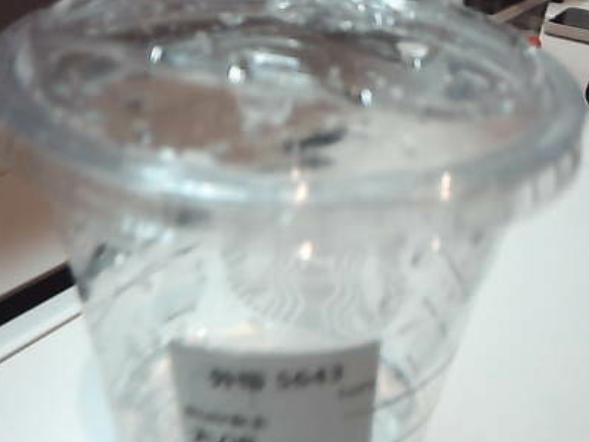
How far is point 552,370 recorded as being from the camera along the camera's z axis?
226 mm

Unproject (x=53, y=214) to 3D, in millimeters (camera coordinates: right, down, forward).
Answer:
(-104, -3, 291)

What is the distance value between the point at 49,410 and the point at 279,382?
5.06 inches

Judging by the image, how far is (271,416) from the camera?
10.1 cm

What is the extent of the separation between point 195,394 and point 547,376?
6.34 inches

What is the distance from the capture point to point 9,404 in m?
0.20

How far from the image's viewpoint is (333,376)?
0.10m

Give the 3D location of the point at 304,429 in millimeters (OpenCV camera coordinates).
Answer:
(2, 33, 104)

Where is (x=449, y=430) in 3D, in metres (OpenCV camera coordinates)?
(0.047, 0.064, 0.200)

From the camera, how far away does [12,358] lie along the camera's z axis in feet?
0.71

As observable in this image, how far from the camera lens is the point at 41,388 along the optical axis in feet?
0.68

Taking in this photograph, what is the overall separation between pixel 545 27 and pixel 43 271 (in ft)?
1.62

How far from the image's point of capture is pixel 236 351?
0.309ft

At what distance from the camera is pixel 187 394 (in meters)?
0.10

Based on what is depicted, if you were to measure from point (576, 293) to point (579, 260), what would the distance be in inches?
1.06

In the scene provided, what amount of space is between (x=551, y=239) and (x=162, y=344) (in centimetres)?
24.0

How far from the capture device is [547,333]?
0.794ft
